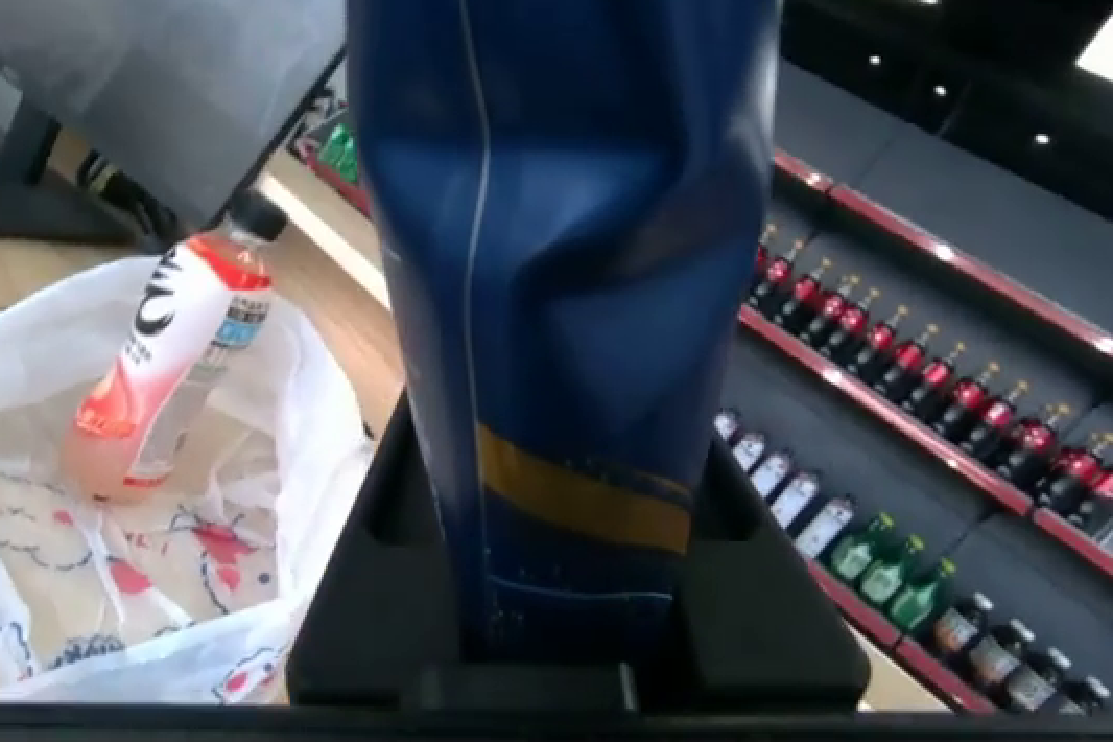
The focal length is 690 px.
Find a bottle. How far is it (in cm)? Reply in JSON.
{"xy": [201, 312], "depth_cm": 38.8}
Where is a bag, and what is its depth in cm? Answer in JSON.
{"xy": [19, 594], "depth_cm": 34.0}
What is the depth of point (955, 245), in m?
1.89
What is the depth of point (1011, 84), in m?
1.86
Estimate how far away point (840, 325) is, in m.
1.89
